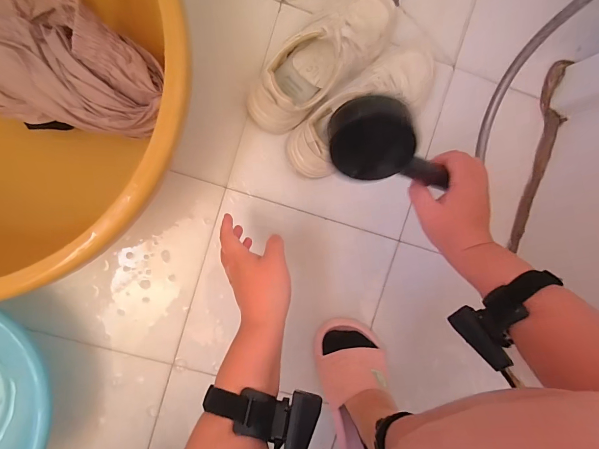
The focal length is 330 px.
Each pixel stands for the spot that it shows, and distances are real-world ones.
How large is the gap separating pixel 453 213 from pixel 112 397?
22.61 inches

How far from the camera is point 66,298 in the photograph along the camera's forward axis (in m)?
0.48

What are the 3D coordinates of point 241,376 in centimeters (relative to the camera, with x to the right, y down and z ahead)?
(-5.6, 14.2, 30.9)

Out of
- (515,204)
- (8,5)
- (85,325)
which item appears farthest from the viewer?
(515,204)

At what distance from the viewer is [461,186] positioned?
1.272ft

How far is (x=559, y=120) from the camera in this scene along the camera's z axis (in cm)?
56.5

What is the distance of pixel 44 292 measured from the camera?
1.527 ft

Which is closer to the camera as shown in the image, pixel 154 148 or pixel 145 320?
pixel 154 148

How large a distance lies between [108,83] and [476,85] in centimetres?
52.2

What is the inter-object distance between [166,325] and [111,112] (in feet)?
1.06

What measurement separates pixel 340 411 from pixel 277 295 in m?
0.29

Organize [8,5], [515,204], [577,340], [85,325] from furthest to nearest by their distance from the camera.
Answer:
[515,204] → [85,325] → [8,5] → [577,340]

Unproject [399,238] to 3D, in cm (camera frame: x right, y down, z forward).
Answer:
(16.3, 2.4, 56.0)

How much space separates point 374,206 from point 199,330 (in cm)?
34.7

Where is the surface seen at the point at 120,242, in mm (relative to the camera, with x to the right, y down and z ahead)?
(-272, 28, 488)

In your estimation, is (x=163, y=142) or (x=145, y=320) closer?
(x=163, y=142)

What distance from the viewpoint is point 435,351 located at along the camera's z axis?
580 mm

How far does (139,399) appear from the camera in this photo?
0.53m

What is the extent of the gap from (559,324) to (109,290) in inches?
21.59

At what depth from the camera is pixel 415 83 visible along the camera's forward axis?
1.602 ft

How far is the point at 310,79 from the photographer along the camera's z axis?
1.572 ft

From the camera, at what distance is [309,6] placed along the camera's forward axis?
0.52 m

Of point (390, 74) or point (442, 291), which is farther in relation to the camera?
point (442, 291)
